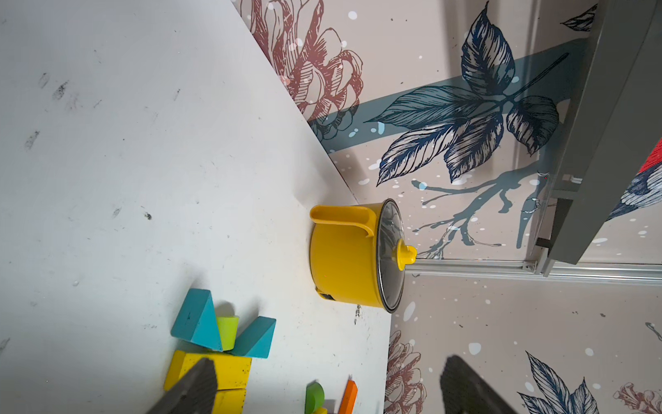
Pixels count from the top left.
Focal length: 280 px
[request] If you stretched a string from the spot at (418, 309) straight to the spot at (612, 302), how long would it be? Reply in plain English.
[reply] Roughly 485 mm.
[request] Depth reading at the spot at (10, 14)? Reply in plain English.
[reply] 170 mm, roughly.
[request] between the spot at (634, 83) and the spot at (418, 309) which is further from camera
Reply in plain English.
[reply] It would be the spot at (418, 309).
[request] Give the depth of the spot at (120, 331) relative to the camera. Reply in plain English.
[reply] It's 210 mm away.
[request] How far is the spot at (649, 22) from me, looking through this camera? Reply in plain English.
[reply] That's 178 mm.
[request] what is distance of the spot at (612, 302) to the camera
Reply in plain English.
[reply] It's about 714 mm away.
[request] What depth would a depth sensor at the camera report for the spot at (118, 303)? Reply in plain English.
[reply] About 210 mm.
